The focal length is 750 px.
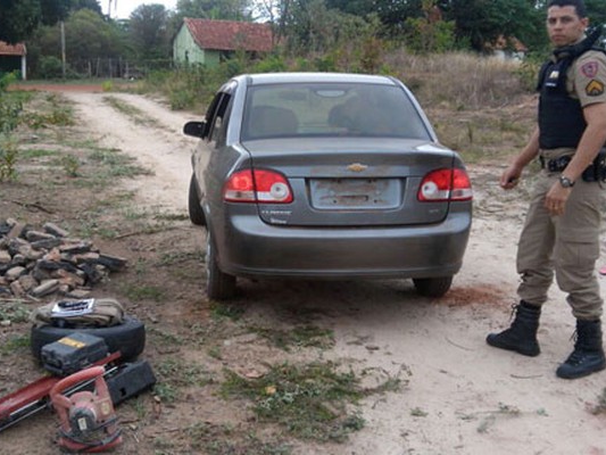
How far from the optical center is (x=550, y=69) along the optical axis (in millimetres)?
3995

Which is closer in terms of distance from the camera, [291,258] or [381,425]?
[381,425]

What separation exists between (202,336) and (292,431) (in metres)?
1.32

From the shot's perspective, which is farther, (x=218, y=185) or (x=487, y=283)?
(x=487, y=283)

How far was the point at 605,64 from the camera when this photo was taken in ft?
12.3

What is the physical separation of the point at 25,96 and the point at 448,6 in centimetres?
2451

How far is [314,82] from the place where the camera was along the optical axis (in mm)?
5574

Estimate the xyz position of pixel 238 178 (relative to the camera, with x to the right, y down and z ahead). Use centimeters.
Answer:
(-39, -30, 454)

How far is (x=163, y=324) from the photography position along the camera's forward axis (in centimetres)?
475

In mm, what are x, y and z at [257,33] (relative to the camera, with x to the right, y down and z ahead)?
(-2417, -10308, 39919)

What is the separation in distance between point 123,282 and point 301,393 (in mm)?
2289

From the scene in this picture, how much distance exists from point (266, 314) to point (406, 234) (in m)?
1.13

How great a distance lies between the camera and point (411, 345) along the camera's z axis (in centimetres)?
455

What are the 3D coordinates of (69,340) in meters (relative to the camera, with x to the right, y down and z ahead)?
(-1.12, 0.54, 3.62)

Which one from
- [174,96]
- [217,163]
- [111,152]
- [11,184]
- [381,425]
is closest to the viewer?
[381,425]

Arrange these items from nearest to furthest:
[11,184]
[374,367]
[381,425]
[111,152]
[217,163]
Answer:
[381,425] → [374,367] → [217,163] → [11,184] → [111,152]

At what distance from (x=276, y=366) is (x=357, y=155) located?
1358mm

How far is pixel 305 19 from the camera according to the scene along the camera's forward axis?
108 feet

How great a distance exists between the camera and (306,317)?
498 cm

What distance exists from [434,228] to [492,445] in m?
1.60

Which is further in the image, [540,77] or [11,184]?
[11,184]

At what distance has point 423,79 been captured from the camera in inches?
891

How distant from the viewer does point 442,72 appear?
2297cm
